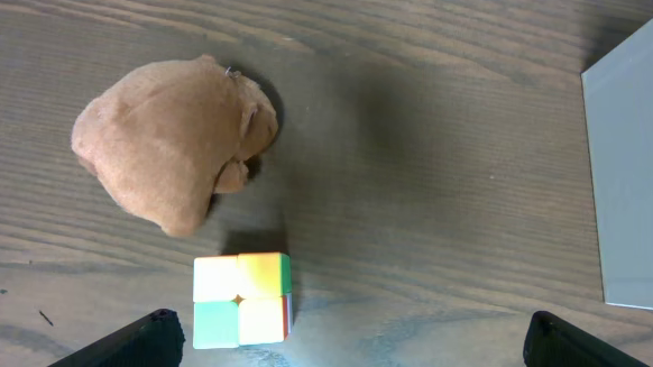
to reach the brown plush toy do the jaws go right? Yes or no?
no
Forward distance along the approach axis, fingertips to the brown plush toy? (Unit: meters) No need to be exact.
To be level with the brown plush toy, the gripper must still advance 0.11 meters.
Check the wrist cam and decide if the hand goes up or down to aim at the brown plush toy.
In the camera picture, the jaws need to travel toward the brown plush toy by going up.
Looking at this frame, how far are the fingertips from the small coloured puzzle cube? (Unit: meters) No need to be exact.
The Euclidean distance from the gripper fingertips to the small coloured puzzle cube is 0.12 meters.
